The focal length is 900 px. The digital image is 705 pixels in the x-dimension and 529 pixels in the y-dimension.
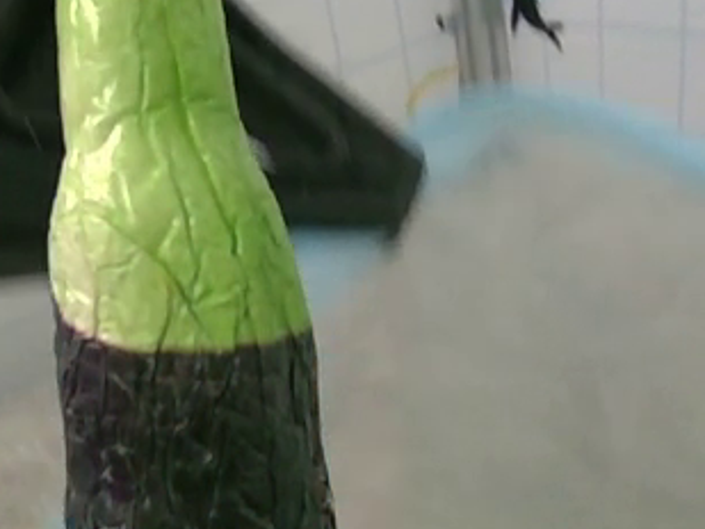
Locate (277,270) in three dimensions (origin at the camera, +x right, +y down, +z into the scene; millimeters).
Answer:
(-6, 0, 74)

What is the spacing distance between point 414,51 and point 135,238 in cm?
80.5

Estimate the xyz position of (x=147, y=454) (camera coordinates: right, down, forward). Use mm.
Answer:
(-16, 15, 67)

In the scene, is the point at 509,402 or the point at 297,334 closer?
the point at 297,334

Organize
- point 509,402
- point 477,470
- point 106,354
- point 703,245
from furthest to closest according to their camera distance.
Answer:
point 703,245, point 509,402, point 477,470, point 106,354

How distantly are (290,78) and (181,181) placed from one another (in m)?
0.075

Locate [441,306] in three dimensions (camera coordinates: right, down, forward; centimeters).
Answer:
(6.1, 3.0, 65.1)

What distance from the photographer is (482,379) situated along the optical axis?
56.7 cm

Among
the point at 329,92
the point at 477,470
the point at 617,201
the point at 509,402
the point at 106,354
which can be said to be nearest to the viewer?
the point at 106,354

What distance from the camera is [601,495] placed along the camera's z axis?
1.526 ft

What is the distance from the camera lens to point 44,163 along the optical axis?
119 millimetres

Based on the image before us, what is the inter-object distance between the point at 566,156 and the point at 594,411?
39.3 centimetres

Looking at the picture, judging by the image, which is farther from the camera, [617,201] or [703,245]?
[617,201]

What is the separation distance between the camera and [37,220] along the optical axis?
126 millimetres

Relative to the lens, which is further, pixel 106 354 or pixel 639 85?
pixel 639 85

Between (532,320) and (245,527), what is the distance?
0.563m

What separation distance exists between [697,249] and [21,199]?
61.2 cm

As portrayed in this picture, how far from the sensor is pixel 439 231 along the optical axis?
0.757 m

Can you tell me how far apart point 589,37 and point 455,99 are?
14.6 centimetres

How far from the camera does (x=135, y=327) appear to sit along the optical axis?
0.224 feet

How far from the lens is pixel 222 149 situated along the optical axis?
0.248 ft

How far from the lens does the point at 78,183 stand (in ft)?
0.240

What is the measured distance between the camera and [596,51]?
0.795 m
